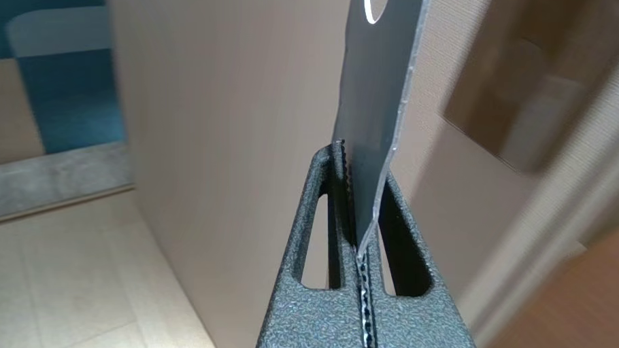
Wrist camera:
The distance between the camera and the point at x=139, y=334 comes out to 39.9 inches.
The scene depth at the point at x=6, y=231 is 45.5 inches.
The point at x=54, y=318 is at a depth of 39.7 inches.
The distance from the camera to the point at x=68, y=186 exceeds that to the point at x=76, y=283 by 8.4 inches.
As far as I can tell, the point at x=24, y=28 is 77.5 inches from the camera.
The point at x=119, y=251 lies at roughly 46.2 inches from the camera.
